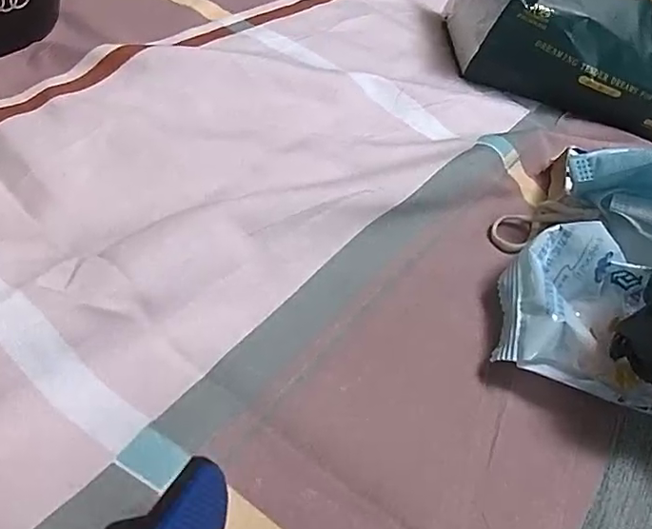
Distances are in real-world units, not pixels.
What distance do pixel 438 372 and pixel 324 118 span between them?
0.129m

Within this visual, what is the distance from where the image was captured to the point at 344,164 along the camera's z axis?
9.52 inches

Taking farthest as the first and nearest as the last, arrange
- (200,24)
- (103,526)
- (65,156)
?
(200,24) → (65,156) → (103,526)

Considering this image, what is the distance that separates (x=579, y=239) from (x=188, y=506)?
6.93 inches

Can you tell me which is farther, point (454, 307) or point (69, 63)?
point (69, 63)

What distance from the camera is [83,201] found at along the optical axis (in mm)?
195

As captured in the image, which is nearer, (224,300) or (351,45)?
(224,300)

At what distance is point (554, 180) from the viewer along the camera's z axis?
0.850 ft

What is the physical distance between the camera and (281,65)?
277 mm

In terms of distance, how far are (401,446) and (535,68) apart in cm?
23.6

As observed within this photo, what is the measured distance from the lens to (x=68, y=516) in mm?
129

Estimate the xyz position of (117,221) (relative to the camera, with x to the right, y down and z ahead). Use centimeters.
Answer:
(-7.3, -1.5, 19.4)

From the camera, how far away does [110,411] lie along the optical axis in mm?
152

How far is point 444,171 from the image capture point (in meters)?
0.243

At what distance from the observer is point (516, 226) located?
0.244 meters

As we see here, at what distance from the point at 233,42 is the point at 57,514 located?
23.6cm

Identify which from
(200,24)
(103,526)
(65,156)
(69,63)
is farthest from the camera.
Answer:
(200,24)

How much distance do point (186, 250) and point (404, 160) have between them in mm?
108

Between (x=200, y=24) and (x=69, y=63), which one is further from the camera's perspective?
(x=200, y=24)

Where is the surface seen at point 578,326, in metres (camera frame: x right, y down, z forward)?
(0.086, 0.021, 0.186)

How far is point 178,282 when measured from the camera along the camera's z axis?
0.596 feet

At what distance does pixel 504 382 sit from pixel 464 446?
0.105ft

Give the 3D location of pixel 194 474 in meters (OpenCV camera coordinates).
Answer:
(-0.026, 0.039, 0.104)
